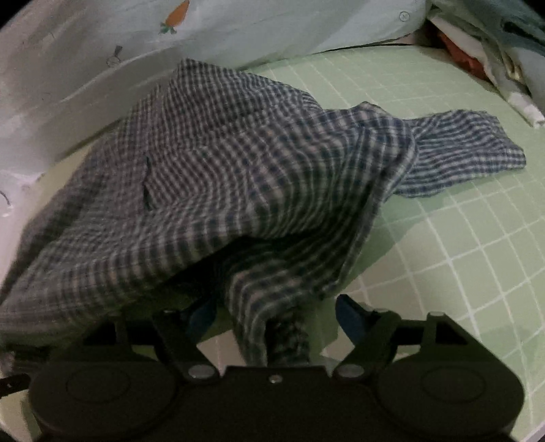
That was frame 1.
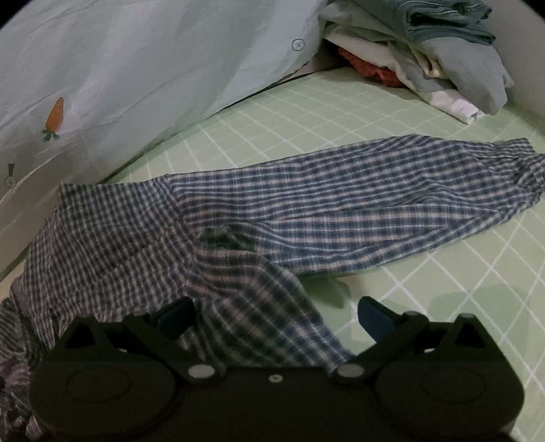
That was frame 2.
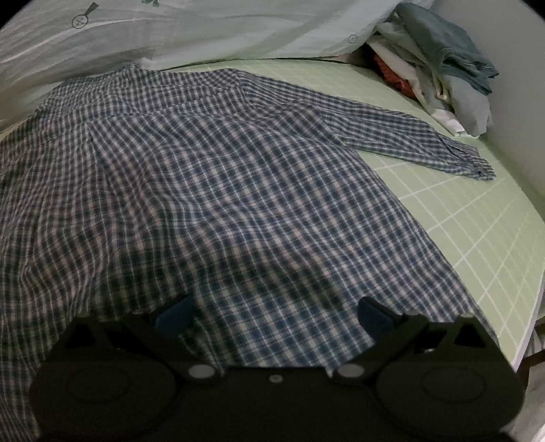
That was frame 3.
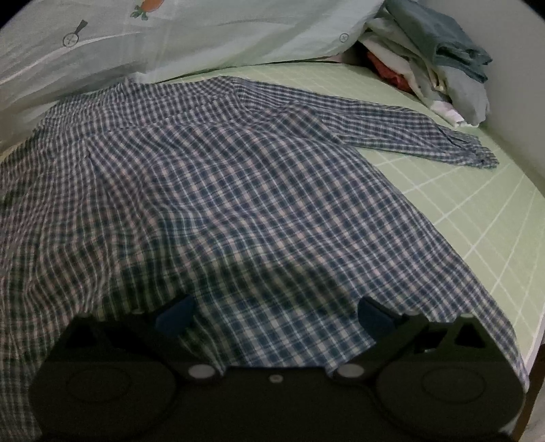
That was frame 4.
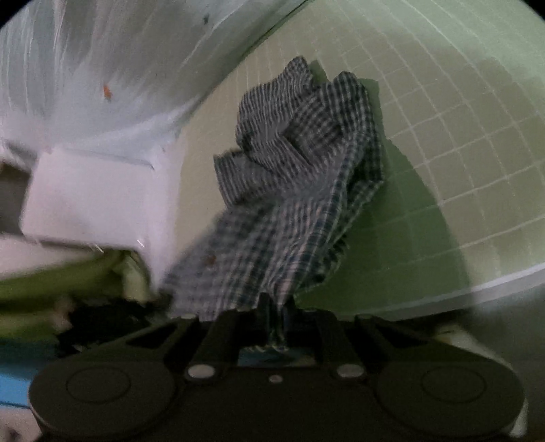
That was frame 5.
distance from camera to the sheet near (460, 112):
182 mm.
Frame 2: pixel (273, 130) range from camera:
334 mm.
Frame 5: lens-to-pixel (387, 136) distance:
243 mm.
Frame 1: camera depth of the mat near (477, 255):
159 mm.
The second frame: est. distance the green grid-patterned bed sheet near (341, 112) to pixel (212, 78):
214 mm.
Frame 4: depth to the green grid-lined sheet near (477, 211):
236 mm.
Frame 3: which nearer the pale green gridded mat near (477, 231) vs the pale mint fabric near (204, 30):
The pale green gridded mat.
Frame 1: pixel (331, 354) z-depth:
146 mm.
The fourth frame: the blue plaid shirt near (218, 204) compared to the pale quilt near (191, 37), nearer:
The blue plaid shirt.
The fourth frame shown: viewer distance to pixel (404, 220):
186 mm.
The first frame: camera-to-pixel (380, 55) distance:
372 mm.
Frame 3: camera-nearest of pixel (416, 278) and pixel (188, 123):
Pixel (416, 278).
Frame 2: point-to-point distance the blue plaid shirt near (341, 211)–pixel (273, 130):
192 mm.
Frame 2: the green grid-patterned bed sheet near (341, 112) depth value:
332 mm.
